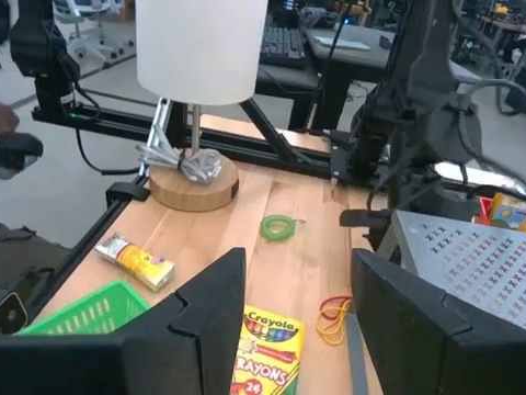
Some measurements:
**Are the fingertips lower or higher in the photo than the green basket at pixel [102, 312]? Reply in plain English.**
The fingertips are higher in the photo.

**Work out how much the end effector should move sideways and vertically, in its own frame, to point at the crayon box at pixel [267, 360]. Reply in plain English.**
Shift 0.014 m left and 0.199 m down.

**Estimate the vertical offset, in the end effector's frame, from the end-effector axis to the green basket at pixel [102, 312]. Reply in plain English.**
Offset is 0.161 m down.

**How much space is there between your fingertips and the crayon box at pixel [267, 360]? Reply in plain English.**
Close to 0.256 m.

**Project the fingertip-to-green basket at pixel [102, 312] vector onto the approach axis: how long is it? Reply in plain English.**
About 0.180 m.

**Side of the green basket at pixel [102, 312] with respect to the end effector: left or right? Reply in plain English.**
Left.

